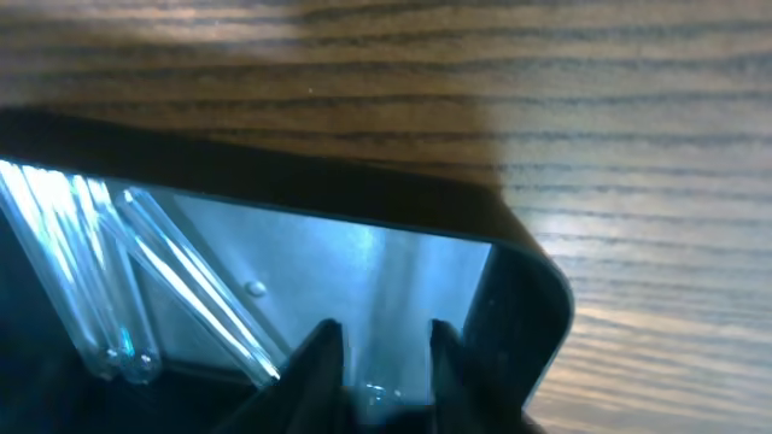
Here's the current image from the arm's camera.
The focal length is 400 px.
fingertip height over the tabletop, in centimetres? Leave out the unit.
4.1
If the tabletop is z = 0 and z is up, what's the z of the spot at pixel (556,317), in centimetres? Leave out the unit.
4.4
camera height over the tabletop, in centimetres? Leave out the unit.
11.2
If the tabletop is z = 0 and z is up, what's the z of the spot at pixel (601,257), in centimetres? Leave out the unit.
0.0
